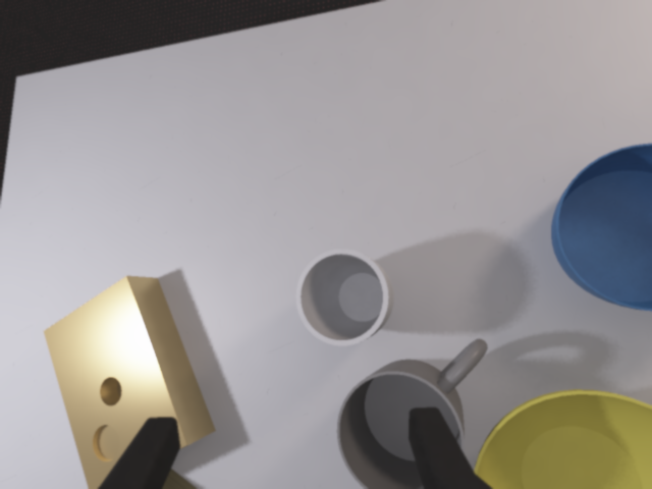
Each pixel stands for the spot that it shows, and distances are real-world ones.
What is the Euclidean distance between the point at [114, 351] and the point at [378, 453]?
25.1 centimetres
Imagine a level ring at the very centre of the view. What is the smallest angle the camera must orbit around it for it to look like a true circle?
20 degrees
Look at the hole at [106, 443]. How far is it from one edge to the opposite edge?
3.1 centimetres
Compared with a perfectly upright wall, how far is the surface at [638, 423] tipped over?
37 degrees
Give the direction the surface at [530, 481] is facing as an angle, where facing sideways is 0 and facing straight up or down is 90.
90 degrees
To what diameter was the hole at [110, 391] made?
2.6 centimetres
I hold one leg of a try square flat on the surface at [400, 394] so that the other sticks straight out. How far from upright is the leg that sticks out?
0 degrees
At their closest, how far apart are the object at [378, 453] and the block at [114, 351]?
14.2 centimetres
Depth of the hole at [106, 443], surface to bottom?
0.5 centimetres
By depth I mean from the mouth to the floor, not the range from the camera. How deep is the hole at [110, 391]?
2.0 centimetres
